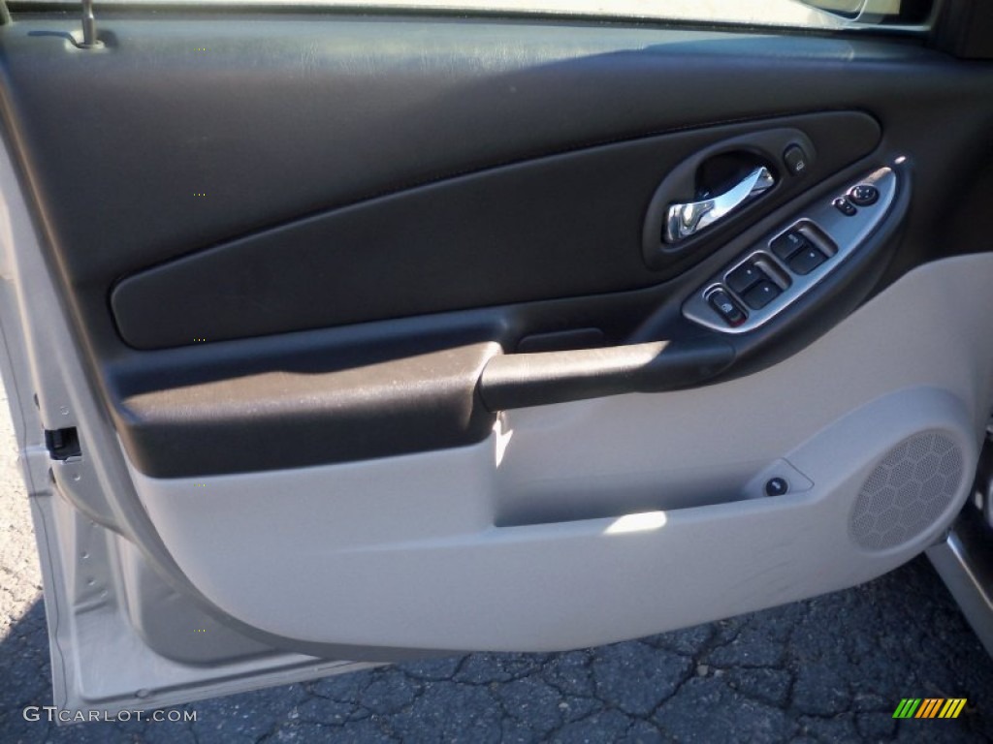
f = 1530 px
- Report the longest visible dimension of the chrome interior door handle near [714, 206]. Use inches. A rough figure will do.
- 5 in.
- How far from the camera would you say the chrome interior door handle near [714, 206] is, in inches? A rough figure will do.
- 61 in.
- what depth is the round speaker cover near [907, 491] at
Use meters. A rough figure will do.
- 1.64 m.
